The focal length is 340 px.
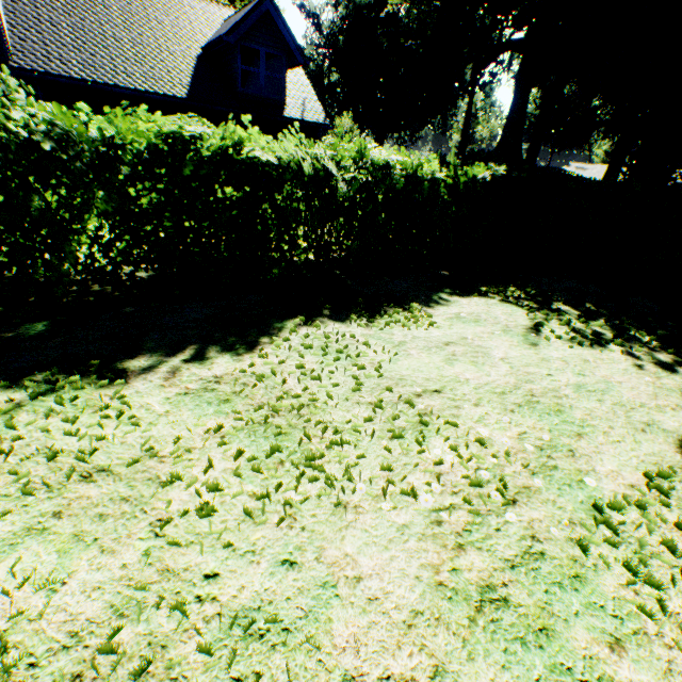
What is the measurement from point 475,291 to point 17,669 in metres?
7.04

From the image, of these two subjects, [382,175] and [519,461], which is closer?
[519,461]

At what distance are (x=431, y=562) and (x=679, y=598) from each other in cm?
150

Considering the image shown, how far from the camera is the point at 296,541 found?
2199 millimetres

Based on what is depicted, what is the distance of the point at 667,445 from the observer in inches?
125

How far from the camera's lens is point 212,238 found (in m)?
5.15

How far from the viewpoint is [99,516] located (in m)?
2.24

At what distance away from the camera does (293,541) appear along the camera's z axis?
2201 mm

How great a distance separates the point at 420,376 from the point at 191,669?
2.94m

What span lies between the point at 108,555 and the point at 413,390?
2.74 meters

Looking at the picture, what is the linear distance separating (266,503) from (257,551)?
33cm

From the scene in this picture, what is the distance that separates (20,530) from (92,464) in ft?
1.74

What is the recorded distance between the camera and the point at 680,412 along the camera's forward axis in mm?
3641

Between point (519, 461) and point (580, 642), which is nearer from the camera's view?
point (580, 642)

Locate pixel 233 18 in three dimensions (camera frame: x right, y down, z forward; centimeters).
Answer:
(-414, -1245, 1317)

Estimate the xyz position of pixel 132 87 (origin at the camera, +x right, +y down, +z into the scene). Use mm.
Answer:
(-6687, -8123, 10945)

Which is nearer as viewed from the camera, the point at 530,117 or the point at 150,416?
the point at 150,416

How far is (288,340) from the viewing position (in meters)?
4.10

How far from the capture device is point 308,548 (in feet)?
7.07

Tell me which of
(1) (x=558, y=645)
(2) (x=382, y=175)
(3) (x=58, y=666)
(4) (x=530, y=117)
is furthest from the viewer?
(4) (x=530, y=117)

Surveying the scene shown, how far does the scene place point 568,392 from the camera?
12.4 feet

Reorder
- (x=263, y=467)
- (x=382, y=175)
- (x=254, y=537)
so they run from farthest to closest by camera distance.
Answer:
(x=382, y=175) > (x=263, y=467) > (x=254, y=537)

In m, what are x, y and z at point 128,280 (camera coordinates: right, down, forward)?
(-3.00, -0.85, 4.80)
